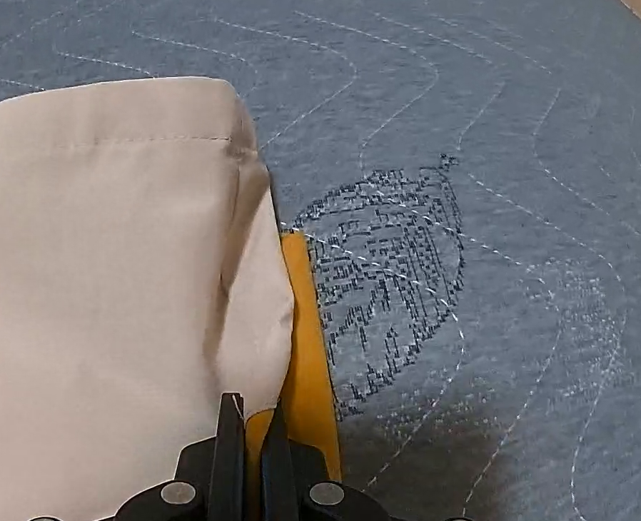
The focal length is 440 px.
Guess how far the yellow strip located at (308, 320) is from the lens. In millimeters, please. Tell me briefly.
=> 133 millimetres or so.
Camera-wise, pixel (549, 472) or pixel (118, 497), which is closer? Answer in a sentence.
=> That would be pixel (118, 497).
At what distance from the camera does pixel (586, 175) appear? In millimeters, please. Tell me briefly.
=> Close to 211 millimetres.
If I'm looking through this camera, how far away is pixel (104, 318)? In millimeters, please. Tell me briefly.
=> Around 126 millimetres.
